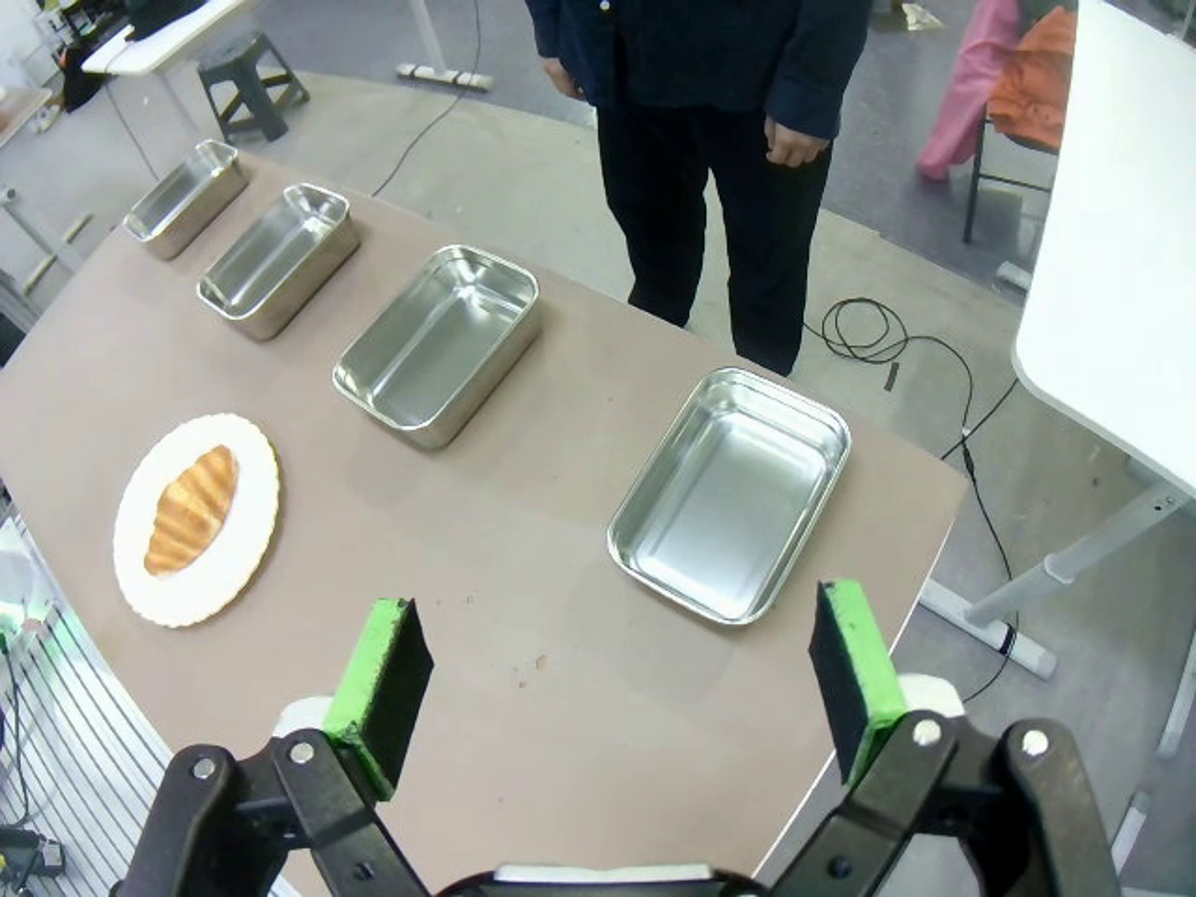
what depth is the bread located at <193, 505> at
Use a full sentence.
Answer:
Relative to the camera, the bread located at <193, 505> sits at a depth of 55.4 centimetres.
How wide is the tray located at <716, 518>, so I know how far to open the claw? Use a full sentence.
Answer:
The breadth of the tray located at <716, 518> is about 13.2 centimetres.
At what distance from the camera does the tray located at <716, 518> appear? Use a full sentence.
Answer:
In this image, the depth of the tray located at <716, 518> is roughly 52.5 centimetres.
